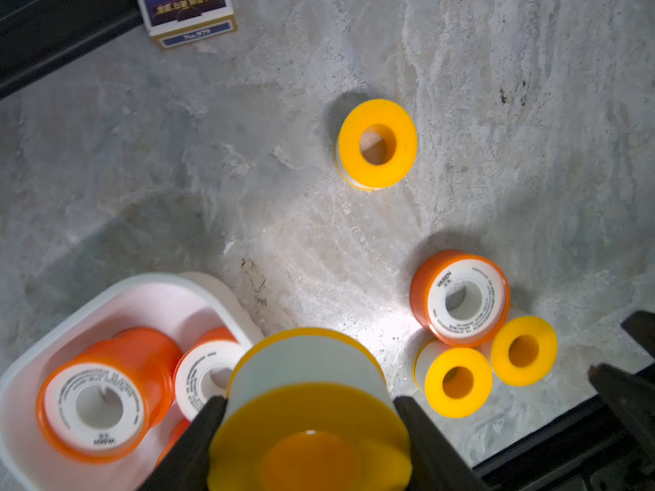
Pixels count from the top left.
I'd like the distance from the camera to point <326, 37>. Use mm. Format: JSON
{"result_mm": 215}

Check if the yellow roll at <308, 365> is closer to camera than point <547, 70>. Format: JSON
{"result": true}

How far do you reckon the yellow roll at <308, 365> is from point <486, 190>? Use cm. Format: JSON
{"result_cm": 22.7}

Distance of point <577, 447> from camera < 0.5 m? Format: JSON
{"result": true}

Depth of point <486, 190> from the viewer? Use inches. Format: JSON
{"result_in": 9.4}

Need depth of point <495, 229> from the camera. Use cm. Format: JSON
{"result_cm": 24.3}

